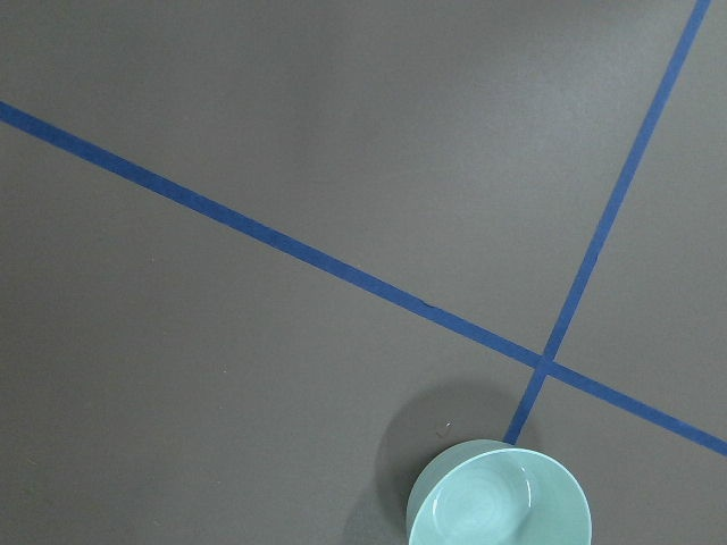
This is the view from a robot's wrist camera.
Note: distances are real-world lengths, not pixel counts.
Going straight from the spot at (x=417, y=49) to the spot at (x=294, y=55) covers 7.8 cm.
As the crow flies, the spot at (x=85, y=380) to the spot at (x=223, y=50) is 21.4 cm.
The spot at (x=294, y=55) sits 32.2 cm from the camera.
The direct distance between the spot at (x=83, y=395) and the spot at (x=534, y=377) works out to 29.0 cm.
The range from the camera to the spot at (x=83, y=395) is 31.5 cm.
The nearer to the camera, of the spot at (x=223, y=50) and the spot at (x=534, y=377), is the spot at (x=223, y=50).
